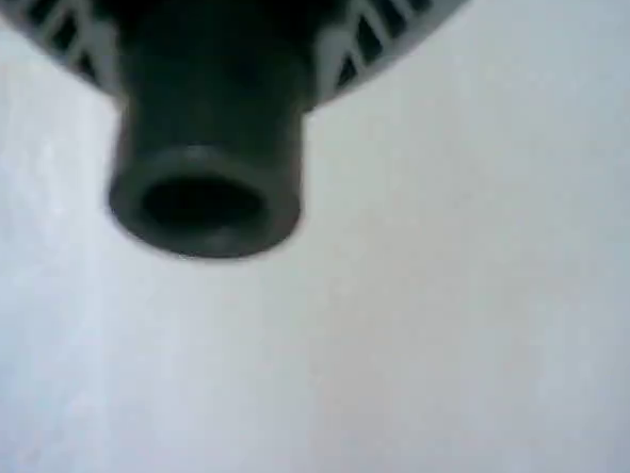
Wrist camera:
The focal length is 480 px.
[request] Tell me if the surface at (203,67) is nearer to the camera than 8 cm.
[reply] Yep.
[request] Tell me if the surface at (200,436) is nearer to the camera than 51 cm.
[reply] Yep.
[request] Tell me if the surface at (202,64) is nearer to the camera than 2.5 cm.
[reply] Nope.
